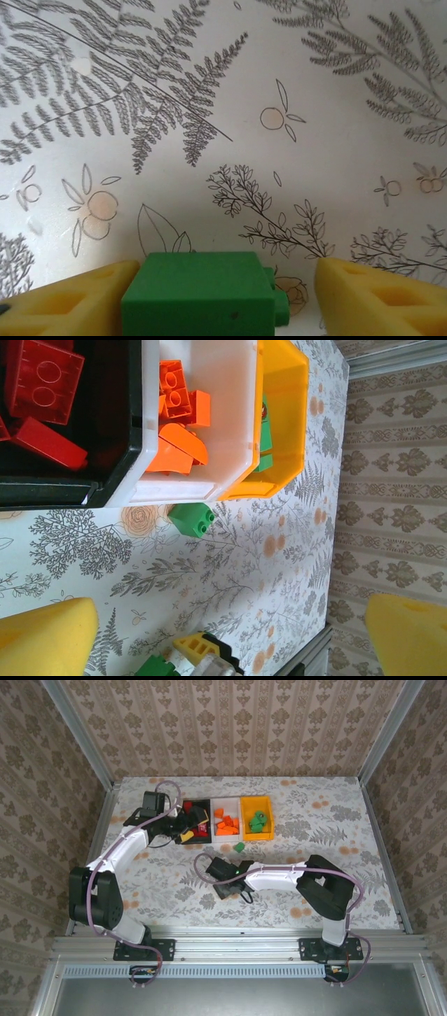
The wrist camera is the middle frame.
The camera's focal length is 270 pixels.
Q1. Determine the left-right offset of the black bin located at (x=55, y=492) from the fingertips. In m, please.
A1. left: 0.107 metres

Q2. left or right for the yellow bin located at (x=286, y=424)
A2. right

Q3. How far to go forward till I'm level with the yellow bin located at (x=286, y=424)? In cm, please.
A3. 29.7 centimetres

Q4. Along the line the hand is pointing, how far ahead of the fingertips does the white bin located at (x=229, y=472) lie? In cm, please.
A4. 18.4 centimetres

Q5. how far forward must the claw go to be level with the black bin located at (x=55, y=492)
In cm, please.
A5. 8.4 centimetres

